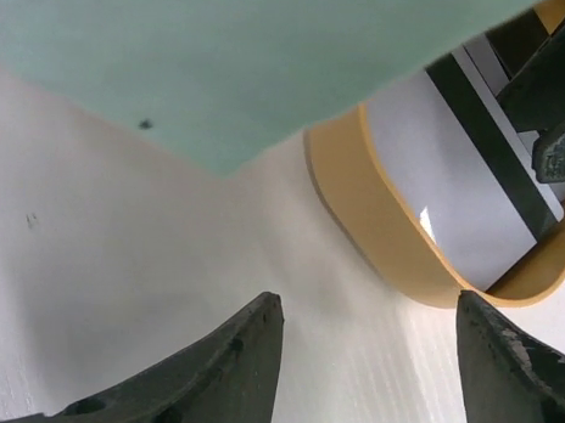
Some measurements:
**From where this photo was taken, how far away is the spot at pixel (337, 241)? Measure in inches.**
7.3 in

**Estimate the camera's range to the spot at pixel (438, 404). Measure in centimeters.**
18.6 cm

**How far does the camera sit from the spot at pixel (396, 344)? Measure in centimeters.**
18.5 cm

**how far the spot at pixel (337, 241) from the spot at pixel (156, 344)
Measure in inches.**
2.7 in

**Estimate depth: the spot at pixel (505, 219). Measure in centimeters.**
18.3 cm

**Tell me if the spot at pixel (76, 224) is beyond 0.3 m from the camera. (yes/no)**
no

